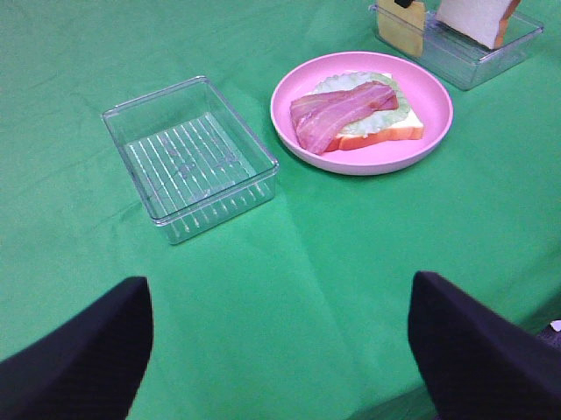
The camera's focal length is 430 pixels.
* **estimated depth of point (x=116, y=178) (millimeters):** 496
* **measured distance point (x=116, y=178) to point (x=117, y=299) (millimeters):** 424
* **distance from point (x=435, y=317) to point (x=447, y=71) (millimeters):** 538
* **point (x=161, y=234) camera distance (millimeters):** 441
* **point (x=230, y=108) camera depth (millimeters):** 492
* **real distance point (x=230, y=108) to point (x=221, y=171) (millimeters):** 73
